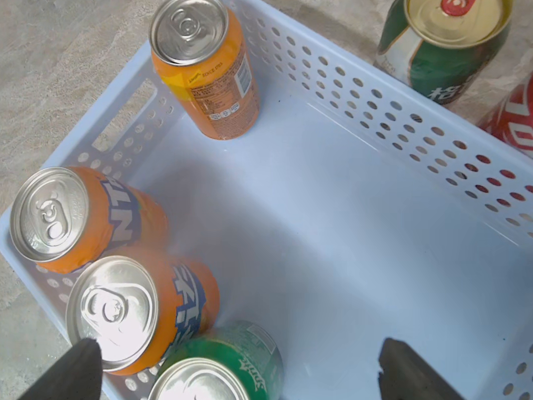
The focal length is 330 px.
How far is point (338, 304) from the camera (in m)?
0.261
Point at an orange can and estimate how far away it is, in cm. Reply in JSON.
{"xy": [199, 47], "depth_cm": 21.7}
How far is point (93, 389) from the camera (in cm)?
8.7
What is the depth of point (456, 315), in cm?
24.1
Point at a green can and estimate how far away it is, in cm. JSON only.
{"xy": [451, 13], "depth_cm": 18.7}
